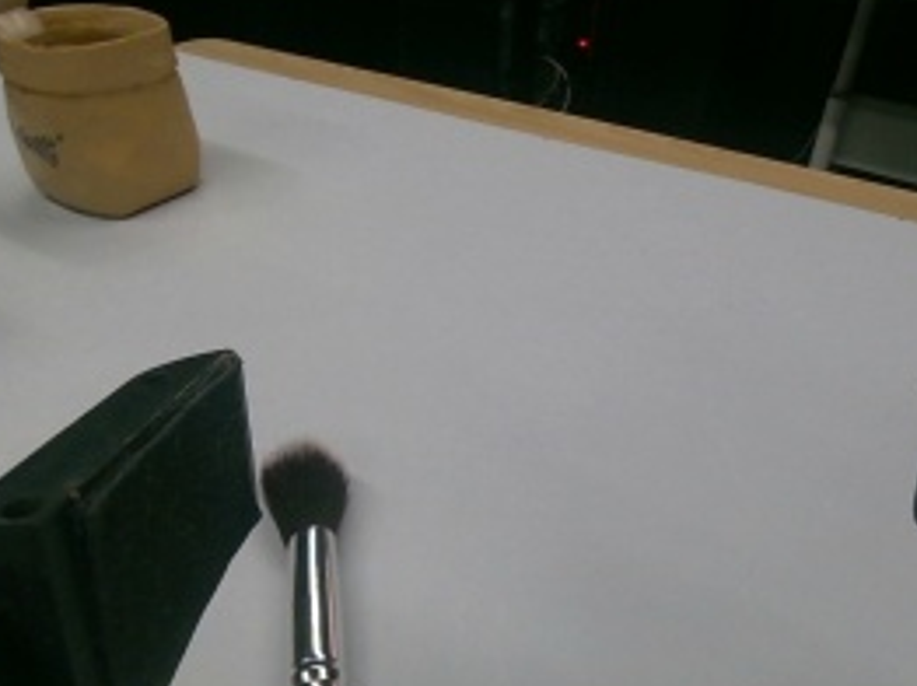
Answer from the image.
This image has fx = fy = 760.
What distance separates the makeup brush near 306,488 from the camera?
~19.9 centimeters.
Would you mind estimating how wide the cup near 96,89 is?
~7.6 centimeters.
what is distance of the cup near 96,89 to the camera
~31.9 centimeters.
